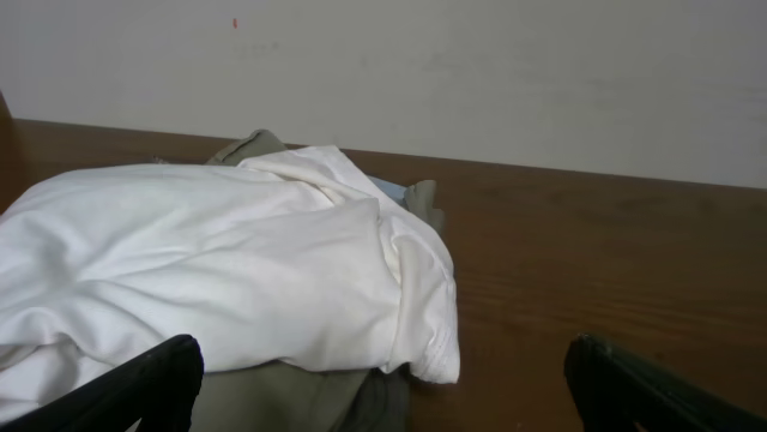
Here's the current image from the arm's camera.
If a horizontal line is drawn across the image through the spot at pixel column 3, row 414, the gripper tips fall above it.
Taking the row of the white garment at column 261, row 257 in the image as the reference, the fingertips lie below it.
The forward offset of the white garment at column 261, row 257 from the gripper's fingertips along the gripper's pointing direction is 4 in.
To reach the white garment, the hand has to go left.
